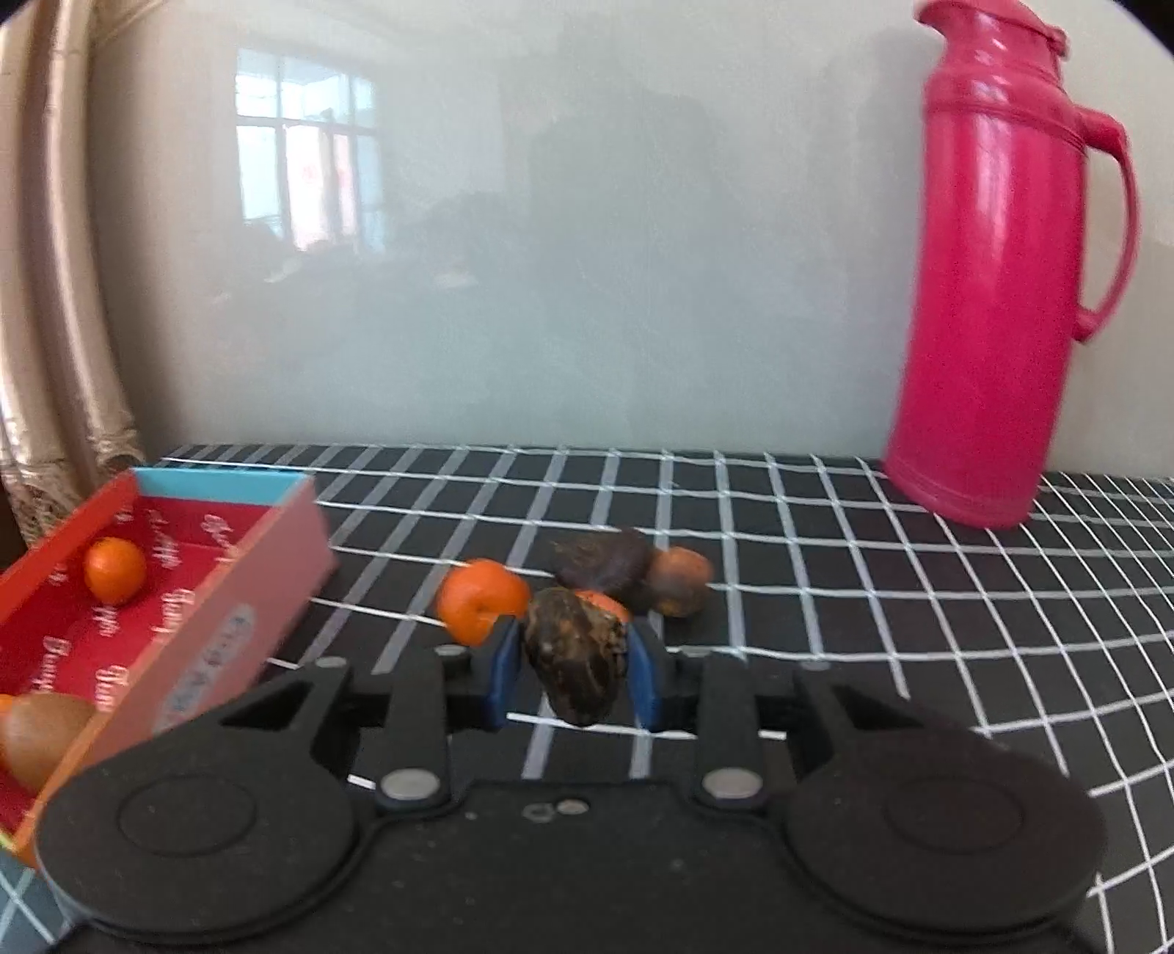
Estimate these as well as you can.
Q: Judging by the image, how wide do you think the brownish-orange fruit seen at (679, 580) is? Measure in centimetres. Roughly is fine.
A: 3 centimeters
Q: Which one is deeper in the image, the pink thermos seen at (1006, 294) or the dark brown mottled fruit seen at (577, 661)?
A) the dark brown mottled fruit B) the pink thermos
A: B
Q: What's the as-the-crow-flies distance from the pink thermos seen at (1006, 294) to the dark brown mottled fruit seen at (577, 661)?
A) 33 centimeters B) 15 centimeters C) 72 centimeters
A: A
